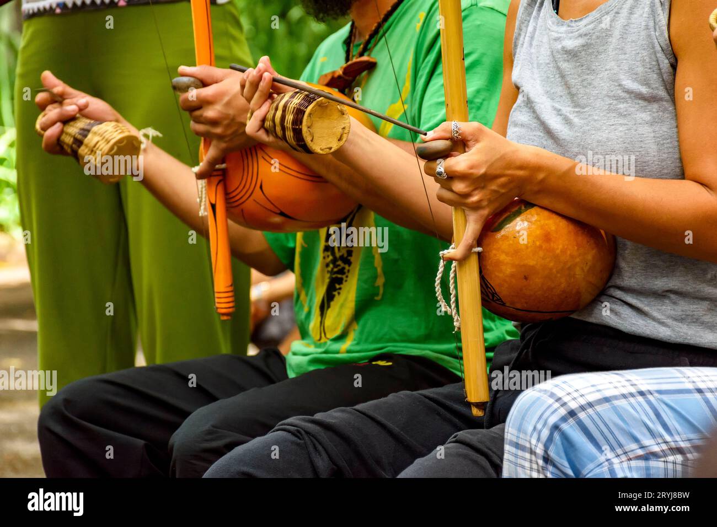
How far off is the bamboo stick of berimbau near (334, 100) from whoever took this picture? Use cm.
roughly 155.8 cm
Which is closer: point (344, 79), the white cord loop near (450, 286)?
the white cord loop near (450, 286)
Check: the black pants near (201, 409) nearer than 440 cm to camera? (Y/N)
Y
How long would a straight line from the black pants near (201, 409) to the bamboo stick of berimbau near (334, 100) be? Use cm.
roughly 49.0 cm
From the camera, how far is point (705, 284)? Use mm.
roughly 1475 mm
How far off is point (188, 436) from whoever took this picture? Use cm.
roughly 171.2 cm
